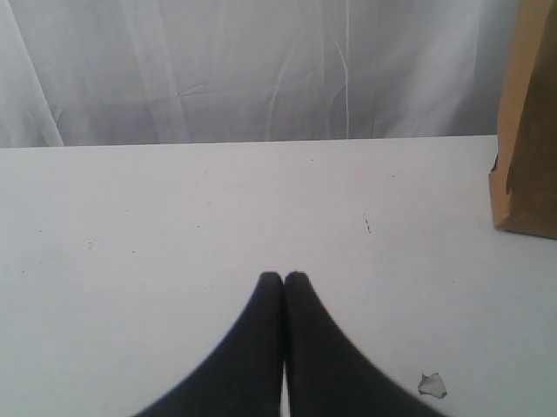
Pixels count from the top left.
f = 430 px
> Work out how far the small pale scrap at pixel (x=431, y=384) is from the camera's viewpoint. (in inches) Roughly is fine.
~13 inches
> What distance is the spot at pixel (x=330, y=367) from the camera at? (in inches) Roughly is fine.
~3 inches
> Please tell me the depth of the spot at pixel (x=295, y=162) as seen from the camera. (in inches) Roughly is fine.
~27 inches
> the depth at the spot at pixel (x=459, y=64)? (in inches) Roughly is fine.
~30 inches
